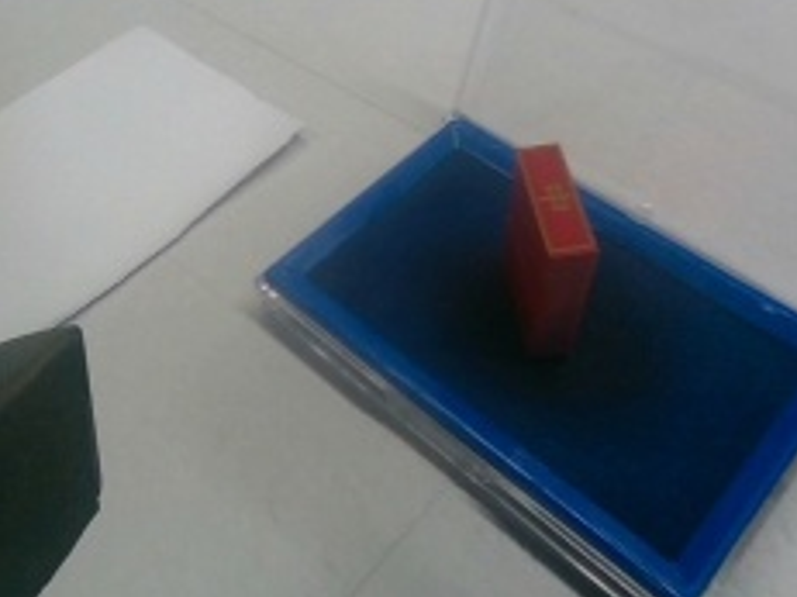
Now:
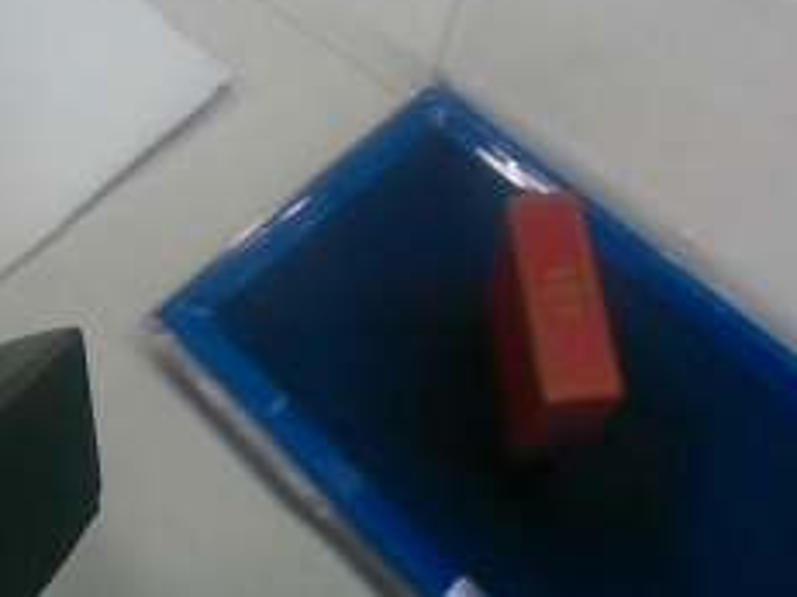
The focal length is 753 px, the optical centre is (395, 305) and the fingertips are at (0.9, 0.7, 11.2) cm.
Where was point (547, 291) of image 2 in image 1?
[545, 197]
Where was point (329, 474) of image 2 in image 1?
[399, 370]
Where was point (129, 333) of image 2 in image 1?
[237, 300]
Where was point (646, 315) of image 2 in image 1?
[622, 257]
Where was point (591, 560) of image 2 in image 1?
[596, 418]
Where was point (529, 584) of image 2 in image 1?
[553, 436]
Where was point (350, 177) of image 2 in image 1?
[398, 181]
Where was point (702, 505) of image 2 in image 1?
[673, 377]
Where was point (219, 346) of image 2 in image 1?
[310, 294]
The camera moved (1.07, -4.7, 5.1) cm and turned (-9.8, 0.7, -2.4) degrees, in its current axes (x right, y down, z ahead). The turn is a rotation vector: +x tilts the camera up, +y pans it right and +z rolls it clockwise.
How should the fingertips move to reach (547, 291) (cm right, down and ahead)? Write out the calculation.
In image 1: (545, 197)
Lens distortion: small
With the camera's turn undone = (545, 197) rotated by (9.8, -0.7, 2.4) degrees = (549, 68)
Shift in y = 68 − 291 = -223 px
Pixels from centre = 68 − 305 = -237 px
Depth = (focal length × move down − pixels from centre × move ahead) / shift = (753 × (-4.7) − (-237) × 5.1) / (-223) = (-3539.1 − (-1208.7)) / (-223) = -2330.4 / (-223) = 10.5 cm
Right of the camera = (x − centre x) × depth / focal length = (547 − 395) × 10.5 / 753 = 2.1 cm
Down from the camera = (y − centre y) × depth / focal length = (291 − 305) × 10.5 / 753 = -0.2 cm
From the fingertips = (right, down, depth) − fingertips = (2.1, -0.2, 10.5) − (0.9, 0.7, 11.2) = (1.2, -0.9, -0.7) cm
Between the fingers? maybe
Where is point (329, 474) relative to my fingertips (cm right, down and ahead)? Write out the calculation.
In image 1: (399, 370)
Lens distortion: small
With the camera's turn undone = (399, 370) rotated by (9.8, -0.7, 2.4) degrees = (390, 241)
Shift in y = 241 − 474 = -233 px
Pixels from centre = 241 − 305 = -64 px
Depth = (focal length × move down − pixels from centre × move ahead) / shift = (753 × (-4.7) − (-64) × 5.1) / (-233) = (-3539.1 − (-326.4)) / (-233) = -3212.7 / (-233) = 13.8 cm
Right of the camera = (x − centre x) × depth / focal length = (329 − 395) × 13.8 / 753 = -1.2 cm
Down from the camera = (y − centre y) × depth / focal length = (474 − 305) × 13.8 / 753 = 3.1 cm
From the fingertips = (right, down, depth) − fingertips = (-1.2, 3.1, 13.8) − (0.9, 0.7, 11.2) = (-2.1, 2.4, 2.6) cm
Between the fingers? no
